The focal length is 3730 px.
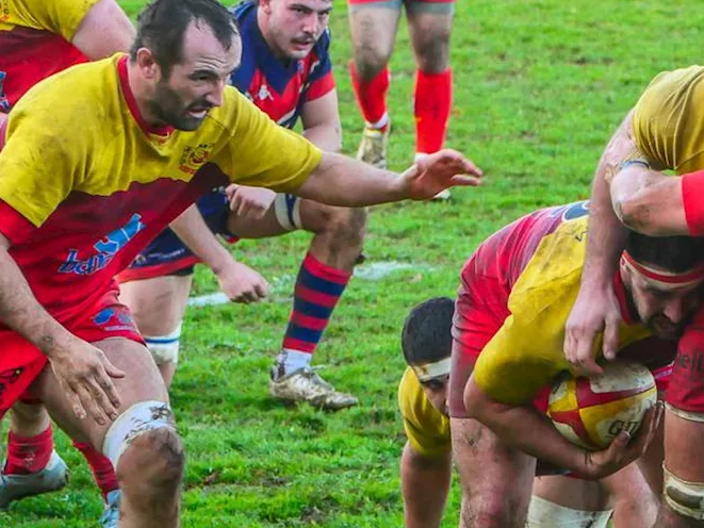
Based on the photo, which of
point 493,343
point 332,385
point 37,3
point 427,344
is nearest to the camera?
point 493,343

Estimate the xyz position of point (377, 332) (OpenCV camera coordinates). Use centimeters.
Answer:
(12, 33, 1793)

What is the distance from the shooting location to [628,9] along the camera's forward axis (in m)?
32.1

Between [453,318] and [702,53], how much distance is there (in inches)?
687

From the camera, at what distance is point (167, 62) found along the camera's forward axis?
9.54 m

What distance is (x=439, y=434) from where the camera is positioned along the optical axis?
38.9 ft

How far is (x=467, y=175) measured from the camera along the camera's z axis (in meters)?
9.97

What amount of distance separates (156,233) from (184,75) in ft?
3.70

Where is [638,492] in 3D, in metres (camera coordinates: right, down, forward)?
(0.90, 0.72, 11.74)

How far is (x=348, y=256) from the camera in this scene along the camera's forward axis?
16.4 meters

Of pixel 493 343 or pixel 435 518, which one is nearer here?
pixel 493 343

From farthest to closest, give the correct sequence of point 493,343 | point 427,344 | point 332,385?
point 332,385
point 427,344
point 493,343

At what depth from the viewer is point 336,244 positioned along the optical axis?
16302mm

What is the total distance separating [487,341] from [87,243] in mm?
1130

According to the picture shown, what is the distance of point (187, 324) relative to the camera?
18248 millimetres

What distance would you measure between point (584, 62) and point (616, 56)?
0.33 m

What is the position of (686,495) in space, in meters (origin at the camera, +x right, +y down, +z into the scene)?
(0.85, 0.59, 9.44)

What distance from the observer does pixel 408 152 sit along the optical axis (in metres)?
24.1

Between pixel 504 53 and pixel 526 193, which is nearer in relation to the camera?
pixel 526 193

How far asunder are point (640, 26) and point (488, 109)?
495 centimetres

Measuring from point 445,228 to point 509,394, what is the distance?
11410 mm

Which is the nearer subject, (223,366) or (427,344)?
(427,344)

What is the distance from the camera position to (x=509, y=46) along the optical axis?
29.7 m
